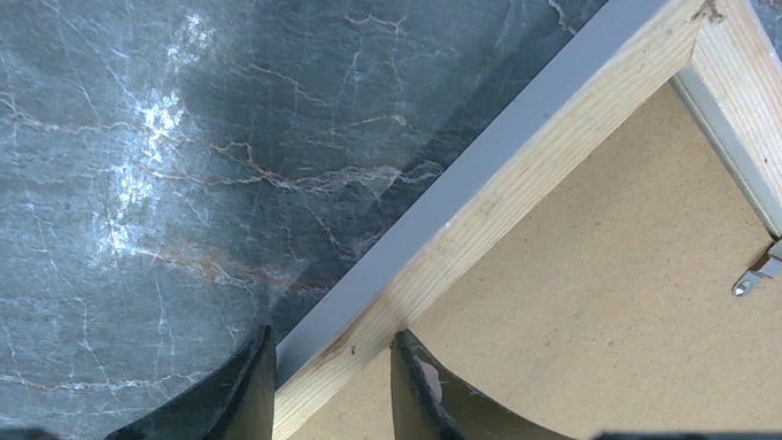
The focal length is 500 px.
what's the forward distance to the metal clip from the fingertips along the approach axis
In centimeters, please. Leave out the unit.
1.9
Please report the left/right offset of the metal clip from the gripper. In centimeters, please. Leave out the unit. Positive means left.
-13.6
